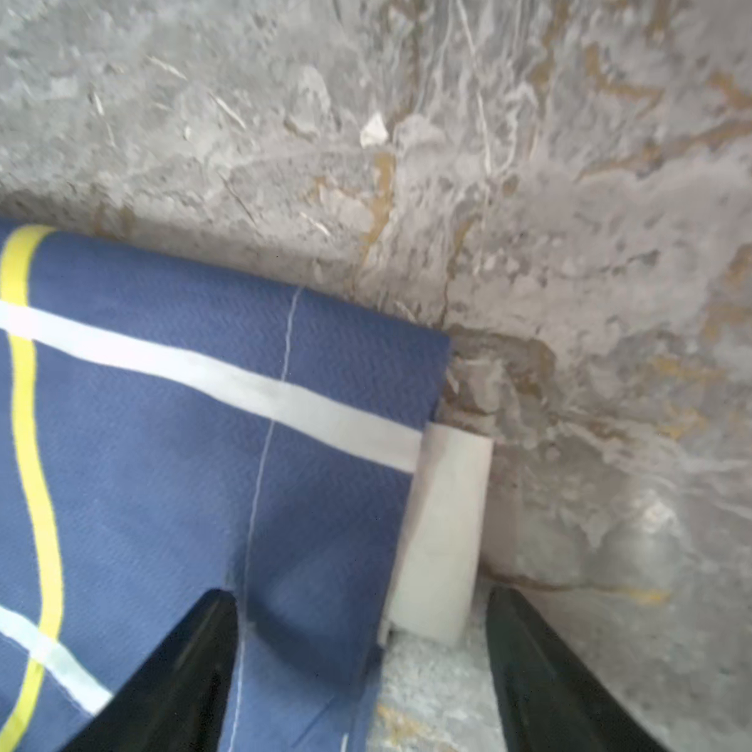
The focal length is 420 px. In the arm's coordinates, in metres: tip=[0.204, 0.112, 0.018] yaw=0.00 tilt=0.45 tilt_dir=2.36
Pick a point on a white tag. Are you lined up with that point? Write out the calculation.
White tag: at (443, 520)
Where the gripper would land: (374, 613)
Error right in the image ≈ 0.014 m
Error up in the image ≈ 0.021 m
Image right, in the arm's axes = (cos(yaw), sin(yaw)) = (cos(0.00), sin(0.00)) = (1.000, 0.000)
Image up, in the arm's axes = (-sin(yaw), cos(yaw)) = (0.000, 1.000)
Move = error right × image right + error up × image up = 0.014 × (1.000, 0.000) + 0.021 × (0.000, 1.000) = (0.014, 0.021) m
Target = tip + move = (0.204, 0.112) + (0.014, 0.021) = (0.218, 0.133) m
Length of the move = √(0.014² + 0.021²) = 0.025 m
Lined up (within 0.02 m)? 0.025 ≥ 0.02, so no
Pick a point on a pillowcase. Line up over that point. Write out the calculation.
Pillowcase: at (145, 457)
Where the gripper would land: (374, 613)
Error right in the image ≈ -0.058 m
Error up in the image ≈ 0.029 m
Image right, in the arm's axes = (cos(yaw), sin(yaw)) = (cos(0.00), sin(0.00)) = (1.000, 0.000)
Image up, in the arm's axes = (-sin(yaw), cos(yaw)) = (0.000, 1.000)
Move = error right × image right + error up × image up = -0.058 × (1.000, 0.000) + 0.029 × (0.000, 1.000) = (-0.058, 0.029) m
Target = tip + move = (0.204, 0.112) + (-0.058, 0.029) = (0.146, 0.141) m
Length of the move = √((-0.058)² + 0.029²) = 0.065 m
Lined up to begin with (within 0.02 m)? 0.065 ≥ 0.02, so no
